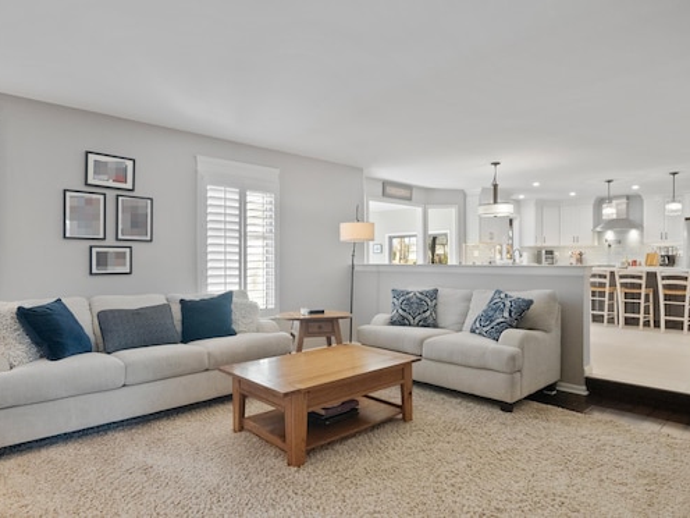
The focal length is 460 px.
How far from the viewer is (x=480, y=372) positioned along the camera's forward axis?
3.74 metres

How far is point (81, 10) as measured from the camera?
237 cm

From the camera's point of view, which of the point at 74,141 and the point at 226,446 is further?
the point at 74,141

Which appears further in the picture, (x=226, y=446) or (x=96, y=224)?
(x=96, y=224)

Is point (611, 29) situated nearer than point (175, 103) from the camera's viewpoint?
Yes

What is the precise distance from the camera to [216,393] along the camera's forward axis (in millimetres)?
3635

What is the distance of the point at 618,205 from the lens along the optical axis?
367 inches

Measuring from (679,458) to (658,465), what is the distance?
8.0 inches

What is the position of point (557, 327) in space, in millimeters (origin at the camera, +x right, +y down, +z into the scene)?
(1859, 605, 4176)

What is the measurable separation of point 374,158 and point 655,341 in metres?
4.25

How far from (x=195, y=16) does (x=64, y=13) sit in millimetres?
690

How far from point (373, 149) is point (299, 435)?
3.69 metres

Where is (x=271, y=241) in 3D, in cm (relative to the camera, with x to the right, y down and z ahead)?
(-85, -20, 535)

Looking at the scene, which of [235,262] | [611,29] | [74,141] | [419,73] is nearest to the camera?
[611,29]

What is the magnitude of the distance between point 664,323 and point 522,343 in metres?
4.73

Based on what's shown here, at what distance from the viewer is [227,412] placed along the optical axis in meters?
3.50

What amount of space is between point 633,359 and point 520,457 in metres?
2.95

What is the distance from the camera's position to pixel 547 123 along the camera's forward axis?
4463 millimetres

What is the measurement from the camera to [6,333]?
2.96 m

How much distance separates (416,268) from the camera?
5596 millimetres

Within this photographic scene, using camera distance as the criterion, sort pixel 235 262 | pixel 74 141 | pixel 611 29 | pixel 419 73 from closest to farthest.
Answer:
pixel 611 29 → pixel 419 73 → pixel 74 141 → pixel 235 262

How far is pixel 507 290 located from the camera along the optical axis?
4.74m

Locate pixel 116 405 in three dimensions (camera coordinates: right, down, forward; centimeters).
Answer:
(-156, 100, 309)
